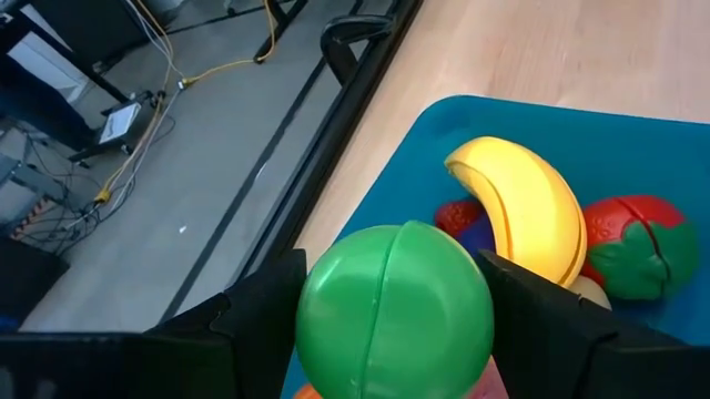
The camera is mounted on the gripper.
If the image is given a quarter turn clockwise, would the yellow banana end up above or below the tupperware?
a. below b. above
b. above
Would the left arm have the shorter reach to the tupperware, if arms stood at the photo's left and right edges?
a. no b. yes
a. no
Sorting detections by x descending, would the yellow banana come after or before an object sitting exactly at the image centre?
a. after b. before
b. before
